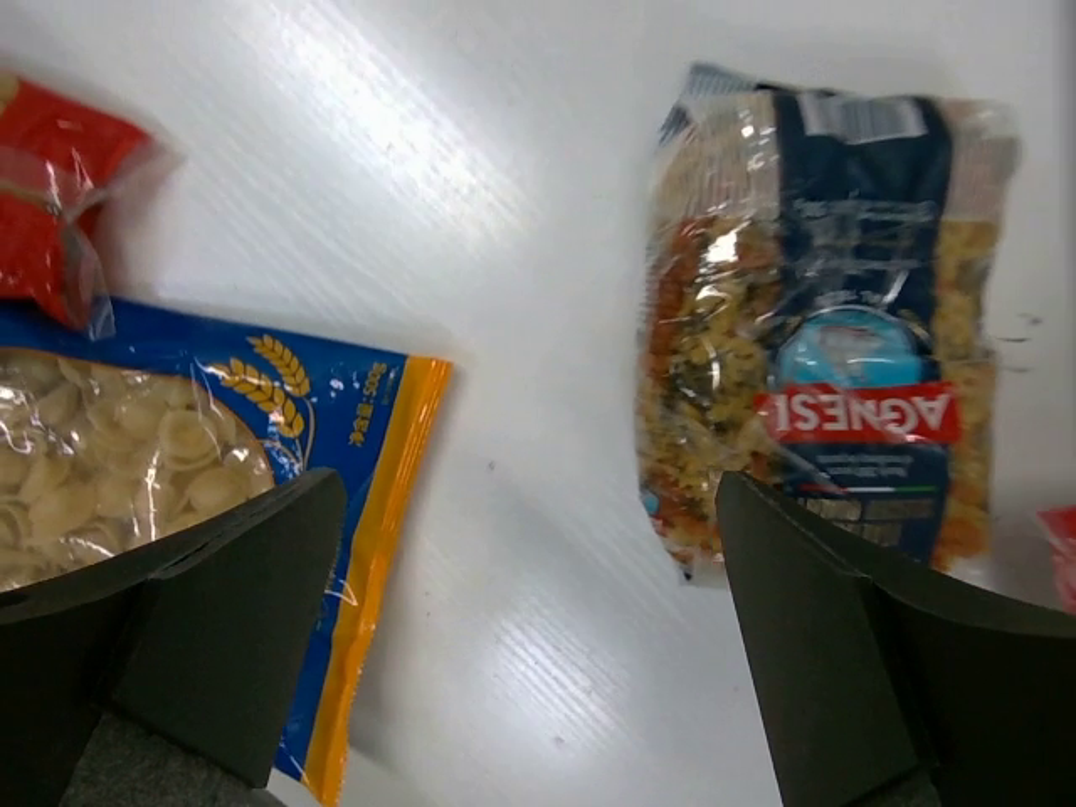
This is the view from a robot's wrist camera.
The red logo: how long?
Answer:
Approximately 0.070 meters
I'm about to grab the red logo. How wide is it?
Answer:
Approximately 0.019 meters
